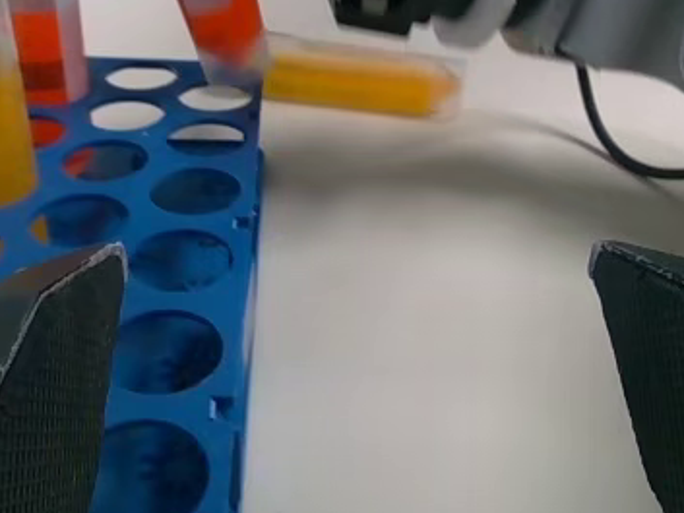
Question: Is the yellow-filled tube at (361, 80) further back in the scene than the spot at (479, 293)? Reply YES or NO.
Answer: YES

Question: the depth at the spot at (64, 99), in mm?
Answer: 284

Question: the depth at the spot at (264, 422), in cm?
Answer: 21.9

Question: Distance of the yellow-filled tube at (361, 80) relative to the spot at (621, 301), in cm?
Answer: 30.3

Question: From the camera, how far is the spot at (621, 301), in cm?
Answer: 9.6

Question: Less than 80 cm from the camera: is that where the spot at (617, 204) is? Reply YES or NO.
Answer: YES

